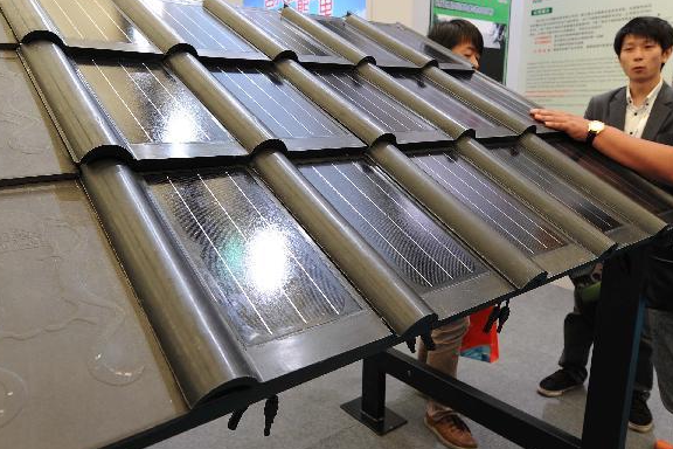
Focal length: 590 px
What is the distance between the camera and the black trousers at (584,343)? Measure in cm.

Estimated at 237 centimeters.

What is the distance between the camera and point (140,301)? Measure in cm.

Estimated at 84 centimeters.

What is the distance between the camera and the man in grey suit at (644,123)? Measure in cm.

Estimated at 204 centimeters.

What is the distance between the camera and point (0,333)? Measure in cm.

Estimated at 77 centimeters.

What is the distance between the camera and point (657,104)? Measure in cm.

Estimated at 202 centimeters.

